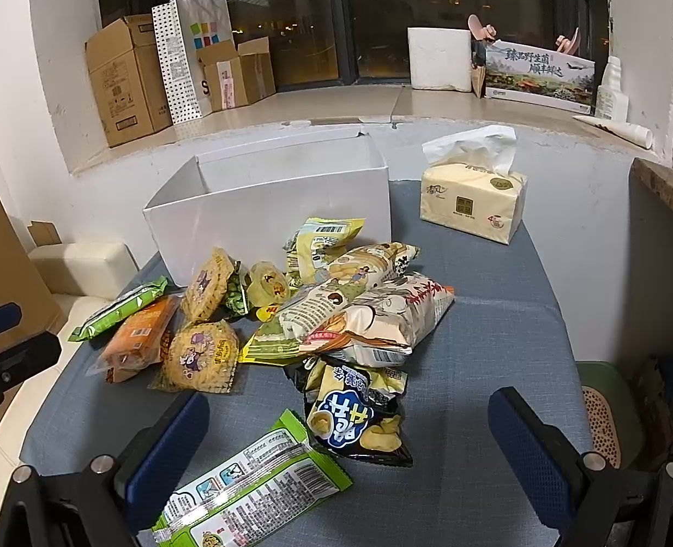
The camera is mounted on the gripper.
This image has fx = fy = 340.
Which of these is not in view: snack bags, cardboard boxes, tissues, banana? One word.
banana
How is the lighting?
The room is lit well enough to see the table clearly, while it is dark outside the window.
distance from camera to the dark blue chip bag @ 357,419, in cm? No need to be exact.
20 cm
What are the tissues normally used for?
wiping hands or faces
